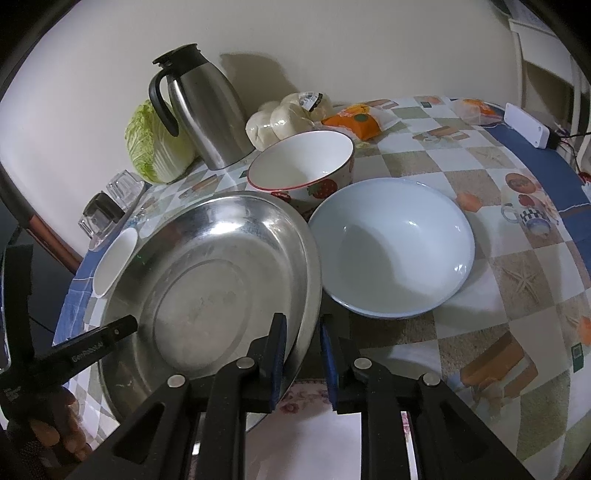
### Say the depth of the basin at <207, 281>.
19.6 cm.

### Say the depth of the pale blue bowl at <392, 251>.
16.9 cm.

### Say the depth of the kettle at <200, 107>.
31.3 cm.

### Say the depth of the spot at pixel <124, 389>.
12.8 cm.

### Say the depth of the counter at <480, 259>.
15.3 cm.

### Say the depth of the spot at pixel <320, 277>.
12.5 cm.

